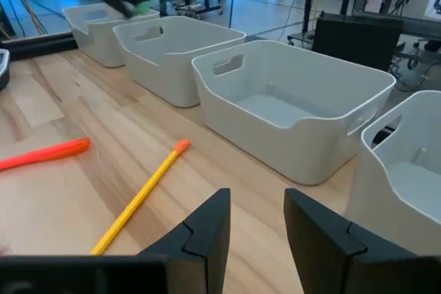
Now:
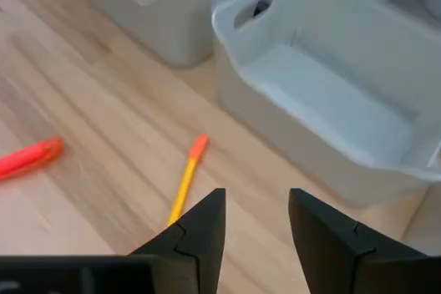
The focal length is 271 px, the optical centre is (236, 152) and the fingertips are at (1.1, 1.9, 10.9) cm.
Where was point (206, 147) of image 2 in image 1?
[188, 147]
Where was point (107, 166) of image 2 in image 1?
[115, 156]
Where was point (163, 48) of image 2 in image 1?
[170, 94]
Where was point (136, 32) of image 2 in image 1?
[157, 90]
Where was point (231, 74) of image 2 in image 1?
[207, 96]
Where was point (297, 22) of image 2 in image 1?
[270, 76]
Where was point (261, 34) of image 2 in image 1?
[238, 82]
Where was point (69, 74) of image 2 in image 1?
[108, 112]
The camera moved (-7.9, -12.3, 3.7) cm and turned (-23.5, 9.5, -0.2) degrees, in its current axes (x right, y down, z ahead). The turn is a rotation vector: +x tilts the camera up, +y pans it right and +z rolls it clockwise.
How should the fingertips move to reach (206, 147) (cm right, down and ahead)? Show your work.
Match in image 1: (188, 147)
Lens distortion: small
With the camera's turn undone = (188, 147) rotated by (23.5, -9.5, 0.2) degrees = (132, 24)
Parallax in y = 24 - 147 = -123 px
Pixels from centre = 24 - 152 = -128 px
Depth = (focal length × move down - pixels from centre × move ahead) / parallax = (271 × (-12.3) - (-128) × 3.7) / (-123) = (-3333.3 - (-473.6)) / (-123) = -2859.7 / (-123) = 23.2 cm
Right of the camera = (x - centre x) × depth / focal length = (206 - 236) × 23.2 / 271 = -2.6 cm
Down from the camera = (y - centre y) × depth / focal length = (147 - 152) × 23.2 / 271 = -0.4 cm
From the fingertips = (right, down, depth) - fingertips = (-2.6, -0.4, 23.2) - (1.1, 1.9, 10.9) = (-3.7, -2.3, 12.3) cm
Is that point where the fingertips would close? no
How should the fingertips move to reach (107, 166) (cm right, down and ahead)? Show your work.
Match in image 1: (115, 156)
Lens distortion: small
With the camera's turn undone = (115, 156) rotated by (23.5, -9.5, 0.2) degrees = (42, 32)
Parallax in y = 32 - 166 = -134 px
Pixels from centre = 32 - 152 = -120 px
Depth = (focal length × move down - pixels from centre × move ahead) / parallax = (271 × (-12.3) - (-120) × 3.7) / (-134) = (-3333.3 - (-444)) / (-134) = -2889.3 / (-134) = 21.6 cm
Right of the camera = (x - centre x) × depth / focal length = (107 - 236) × 21.6 / 271 = -10.3 cm
Down from the camera = (y - centre y) × depth / focal length = (166 - 152) × 21.6 / 271 = 1.1 cm
From the fingertips = (right, down, depth) - fingertips = (-10.3, 1.1, 21.6) - (1.1, 1.9, 10.9) = (-11.4, -0.8, 10.7) cm
Is that point where the fingertips would close? no
